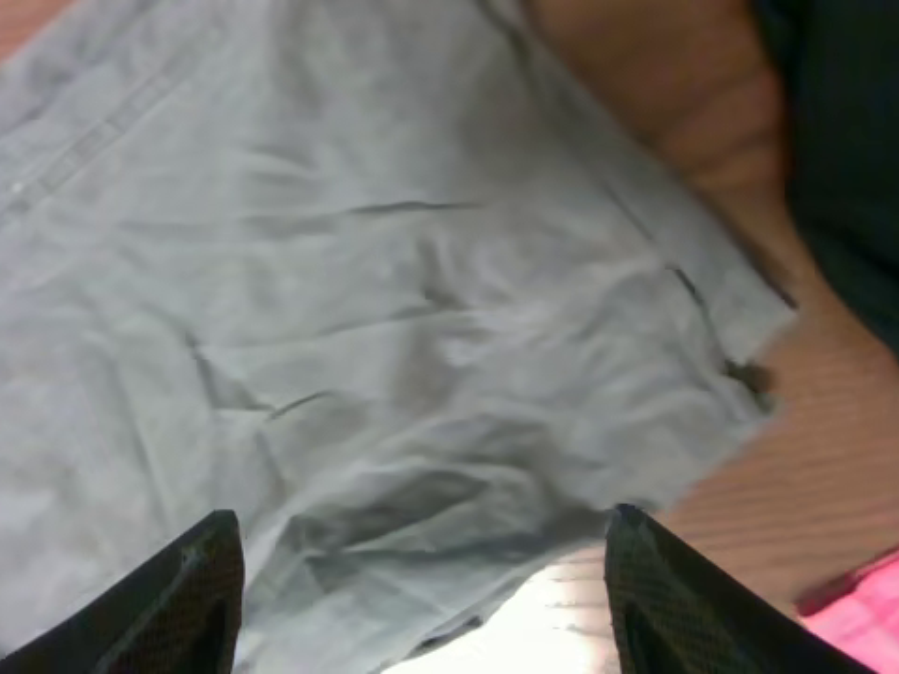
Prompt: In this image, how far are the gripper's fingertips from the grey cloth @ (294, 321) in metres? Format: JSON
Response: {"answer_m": 0.18}

